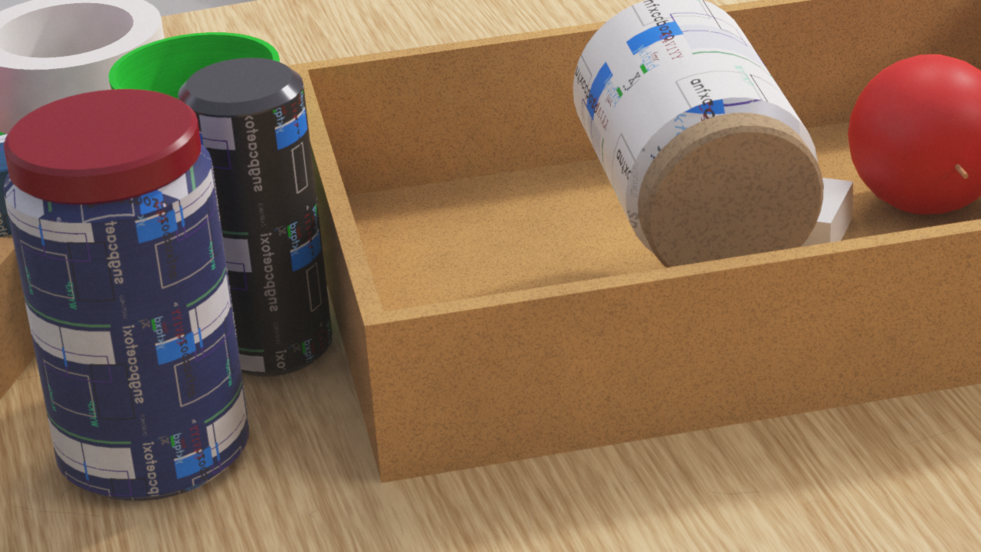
1. What's the range from the camera to the can at pixel (265, 209)?
Around 36.1 in
2. Which is at a greater distance from the camera, the jar at pixel (126, 292) or point (392, 241)?
Point (392, 241)
3. What's the depth of point (165, 50) in this frame?
Around 40.7 in
